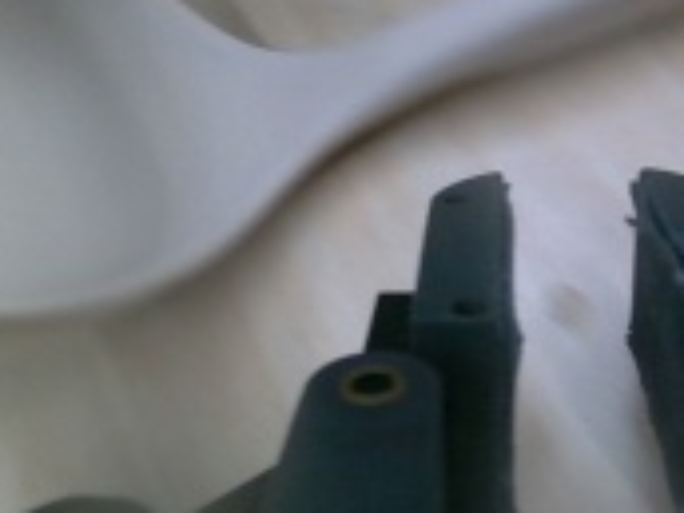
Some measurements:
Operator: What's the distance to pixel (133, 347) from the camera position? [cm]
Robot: 14.7cm
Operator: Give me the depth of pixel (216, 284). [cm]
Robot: 14.8cm
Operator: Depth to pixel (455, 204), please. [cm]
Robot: 9.1cm
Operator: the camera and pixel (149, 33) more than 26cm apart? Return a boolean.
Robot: false
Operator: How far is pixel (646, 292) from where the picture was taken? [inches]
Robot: 3.5in
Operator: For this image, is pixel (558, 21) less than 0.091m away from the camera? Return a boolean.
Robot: false
